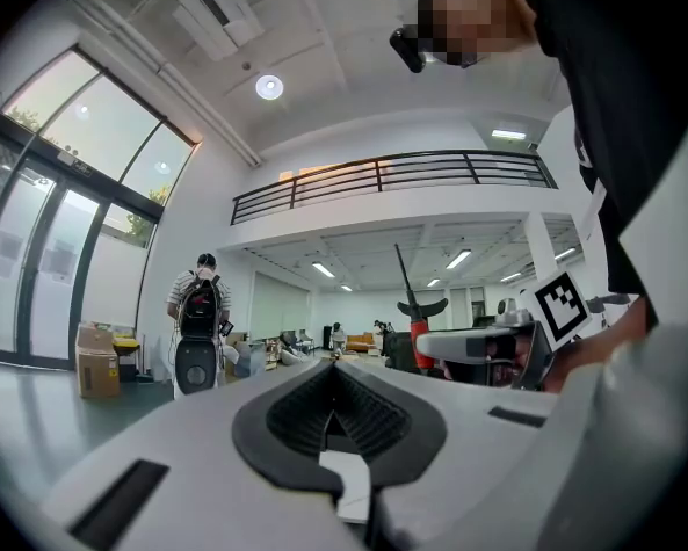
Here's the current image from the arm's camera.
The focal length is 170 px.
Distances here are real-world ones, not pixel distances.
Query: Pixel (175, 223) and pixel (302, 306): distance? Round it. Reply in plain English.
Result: 4.8 m or so.
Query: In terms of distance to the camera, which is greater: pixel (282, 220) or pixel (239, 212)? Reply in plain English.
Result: Pixel (239, 212) is the more distant one.
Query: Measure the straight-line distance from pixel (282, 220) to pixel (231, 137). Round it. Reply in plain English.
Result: Around 2.6 m, point to point.
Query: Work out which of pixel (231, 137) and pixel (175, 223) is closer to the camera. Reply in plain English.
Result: Pixel (175, 223), it seems.
